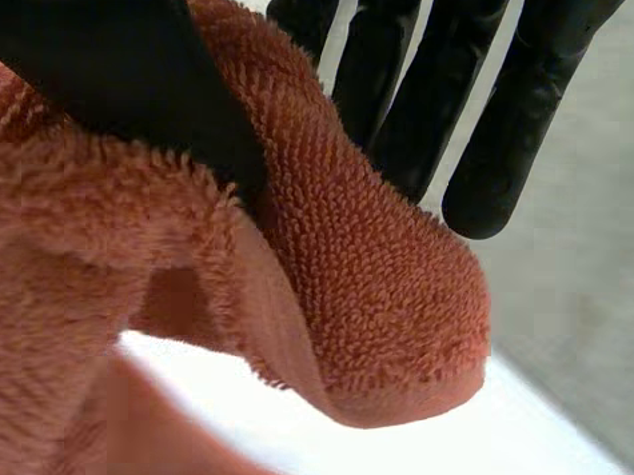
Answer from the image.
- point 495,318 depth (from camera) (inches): 26.0
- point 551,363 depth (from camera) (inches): 24.1
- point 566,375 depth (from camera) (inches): 23.7
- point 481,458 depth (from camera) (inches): 17.3
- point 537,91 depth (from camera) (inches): 4.6
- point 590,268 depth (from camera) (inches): 23.5
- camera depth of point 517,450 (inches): 18.8
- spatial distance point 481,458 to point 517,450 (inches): 2.3
